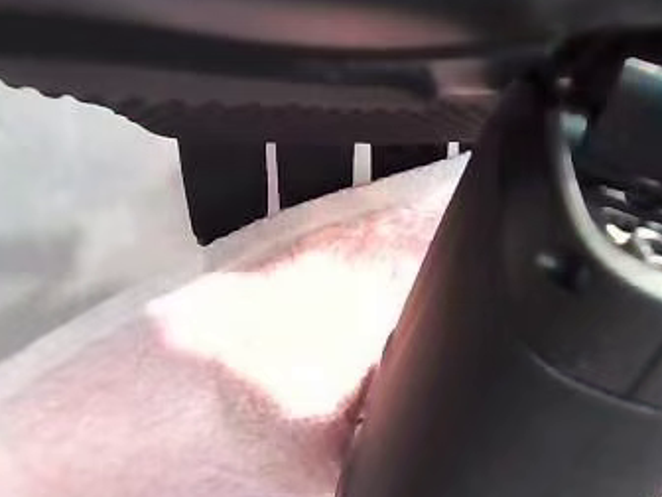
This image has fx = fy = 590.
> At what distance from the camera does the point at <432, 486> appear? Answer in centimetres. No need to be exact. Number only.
7
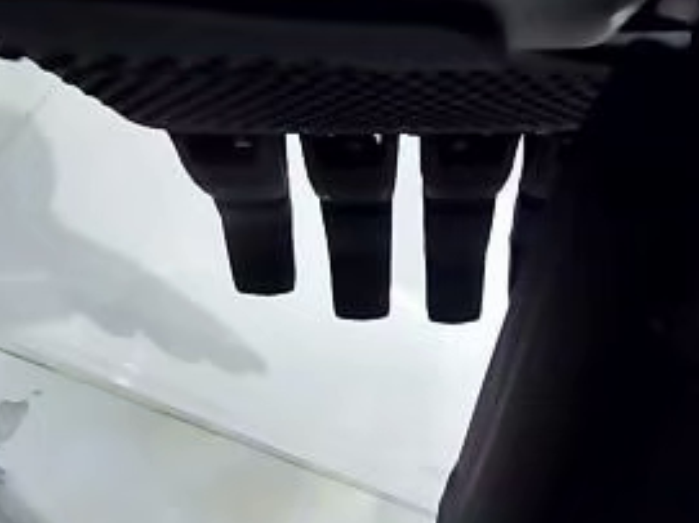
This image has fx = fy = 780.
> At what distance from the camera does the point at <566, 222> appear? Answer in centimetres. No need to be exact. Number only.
6
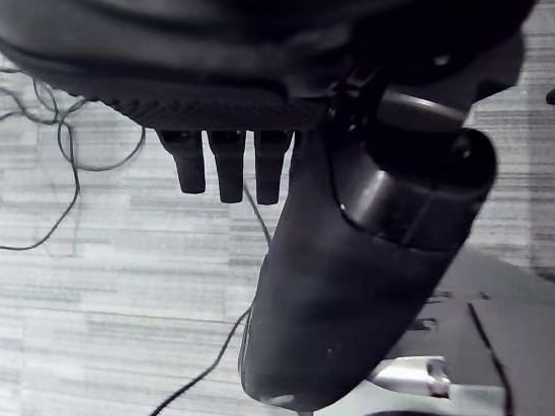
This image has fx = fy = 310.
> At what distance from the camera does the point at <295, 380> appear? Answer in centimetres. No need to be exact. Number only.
11
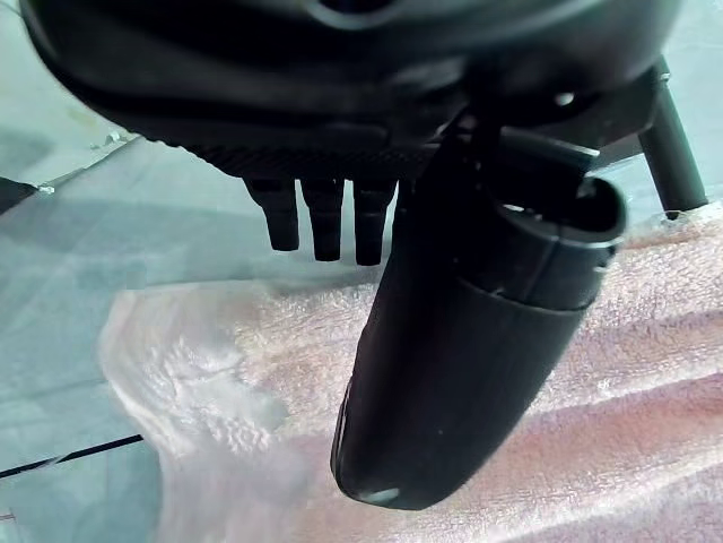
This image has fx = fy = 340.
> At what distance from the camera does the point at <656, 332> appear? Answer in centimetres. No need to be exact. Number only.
16
